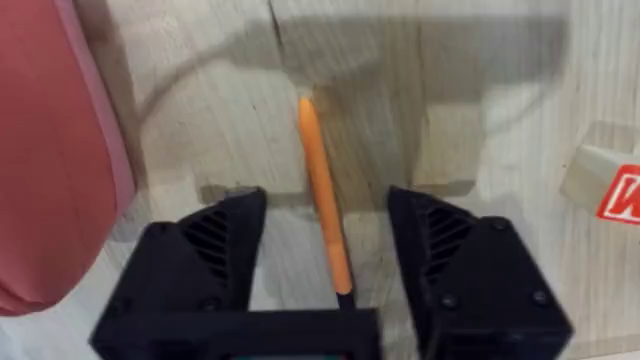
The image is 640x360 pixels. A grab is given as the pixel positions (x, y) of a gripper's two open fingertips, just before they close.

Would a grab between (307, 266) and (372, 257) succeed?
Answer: Yes

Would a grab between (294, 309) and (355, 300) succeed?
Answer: No

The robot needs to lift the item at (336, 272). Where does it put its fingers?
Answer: [[299, 215], [357, 205]]

